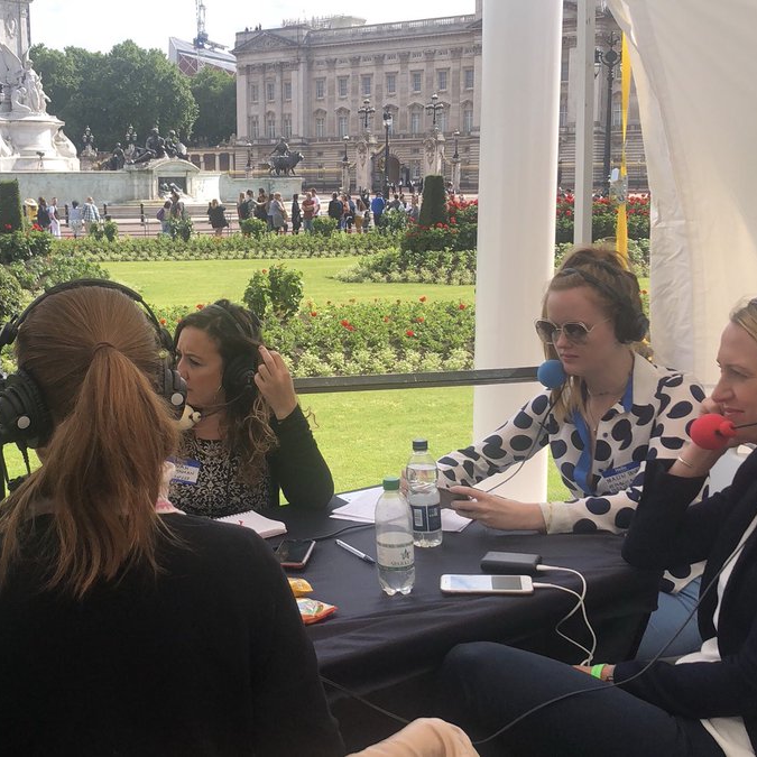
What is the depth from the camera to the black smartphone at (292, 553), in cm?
244.1
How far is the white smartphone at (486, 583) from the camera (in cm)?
226.2
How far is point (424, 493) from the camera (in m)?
2.555
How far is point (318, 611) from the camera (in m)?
2.102
